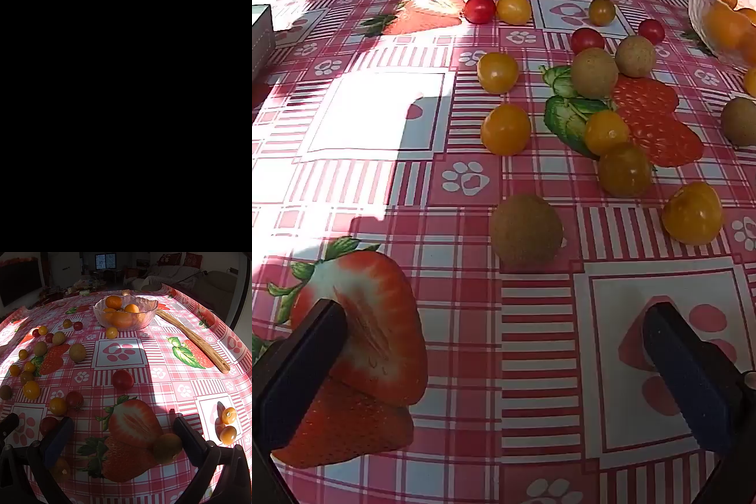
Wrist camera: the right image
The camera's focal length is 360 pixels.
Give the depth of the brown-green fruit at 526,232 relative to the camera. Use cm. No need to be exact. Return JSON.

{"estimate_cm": 11}

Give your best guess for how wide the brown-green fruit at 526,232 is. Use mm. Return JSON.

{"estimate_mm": 24}

